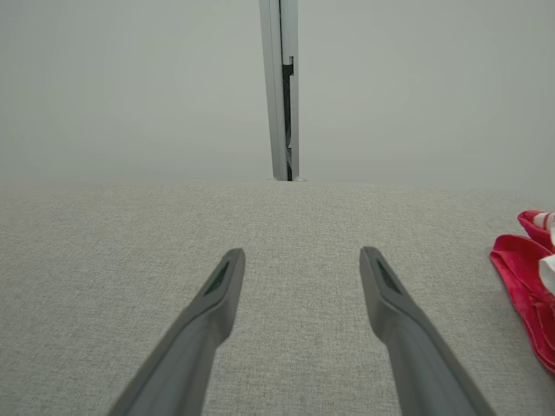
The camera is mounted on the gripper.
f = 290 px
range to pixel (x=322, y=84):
0.554 m.
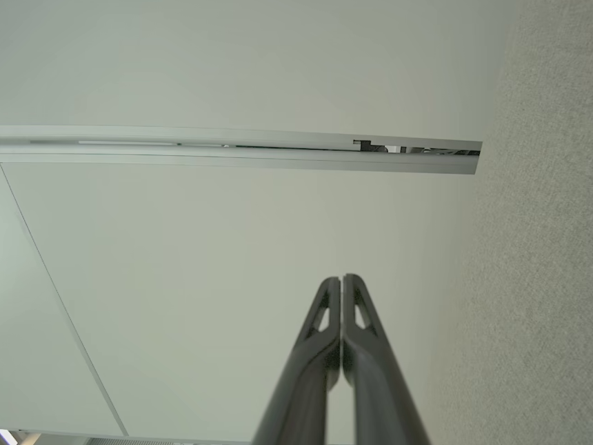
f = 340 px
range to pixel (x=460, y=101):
0.483 m.
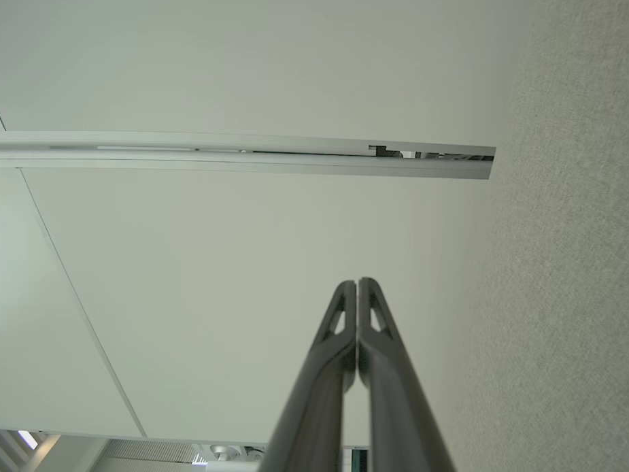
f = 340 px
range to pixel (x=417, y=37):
0.444 m.
